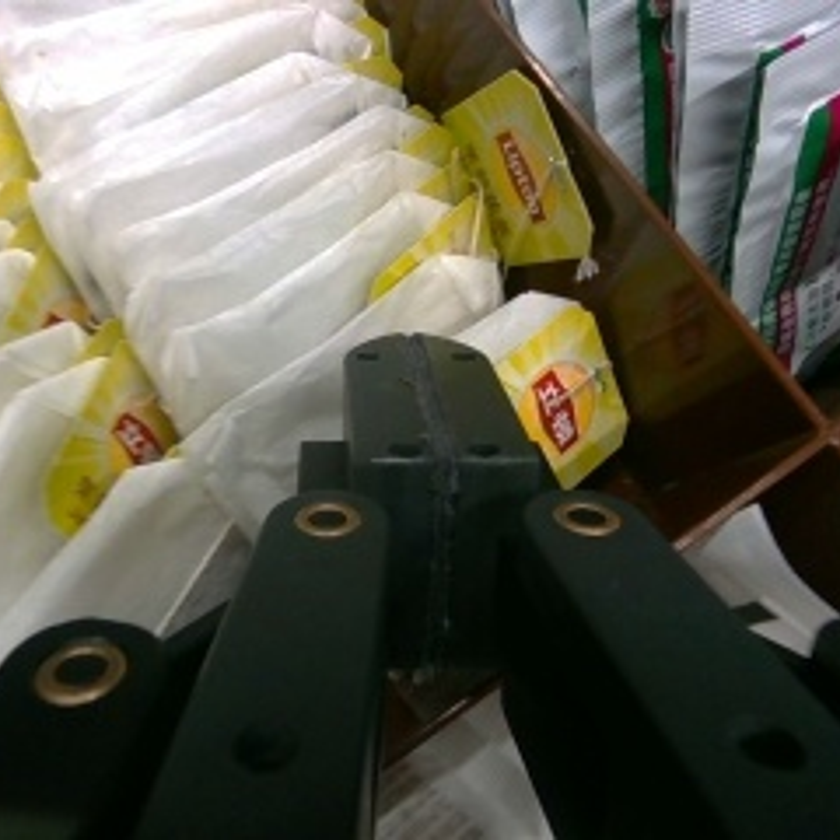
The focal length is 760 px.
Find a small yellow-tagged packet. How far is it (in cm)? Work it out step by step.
Position in the image: (502, 131)
Opposite edges: (483, 87), (557, 261)
Size in pixels = sqrt((557 - 483)^2 + (261 - 87)^2) = 189 px
Actual size ≈ 2.8 cm
Depth = focal length * actual size / size in pixels = 760 * 2.8 / 189 = 11.3 cm
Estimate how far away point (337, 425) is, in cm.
11.0
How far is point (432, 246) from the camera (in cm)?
11.8
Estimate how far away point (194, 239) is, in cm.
10.7
